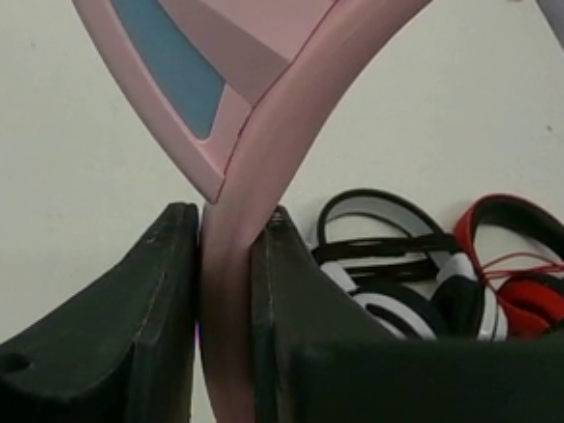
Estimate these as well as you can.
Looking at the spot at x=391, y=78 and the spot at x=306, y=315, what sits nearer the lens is the spot at x=306, y=315.
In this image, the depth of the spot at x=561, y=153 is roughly ninety-two centimetres.
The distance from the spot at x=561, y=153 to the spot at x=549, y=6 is thirty-two centimetres.
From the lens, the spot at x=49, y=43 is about seventy centimetres away.
